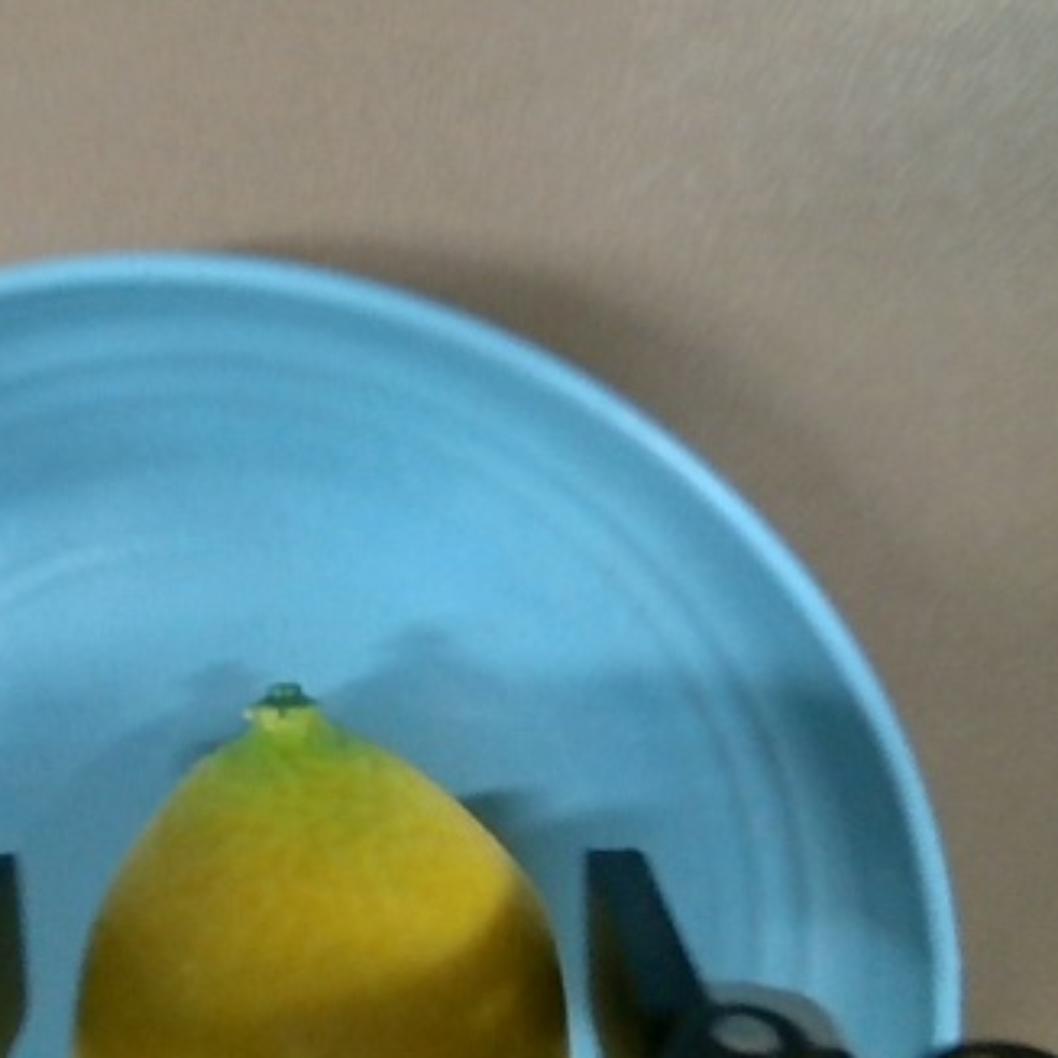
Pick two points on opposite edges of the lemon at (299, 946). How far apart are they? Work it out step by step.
Physical size ≈ 5.4 cm
Endpoints: (88, 946), (554, 946)
Size in the image = 554 − 88 = 466 px
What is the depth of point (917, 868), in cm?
15.5
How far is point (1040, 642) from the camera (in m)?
0.171
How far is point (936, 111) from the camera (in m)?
0.161
